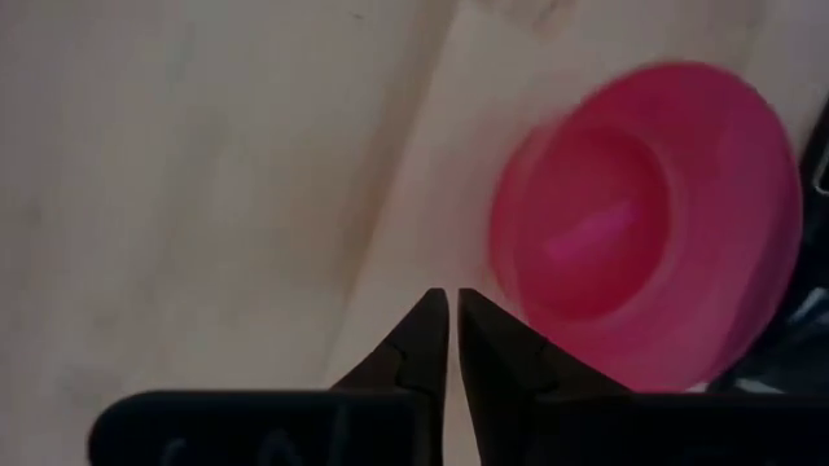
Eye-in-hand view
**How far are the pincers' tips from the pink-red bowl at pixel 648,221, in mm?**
Around 101mm to the pink-red bowl at pixel 648,221.

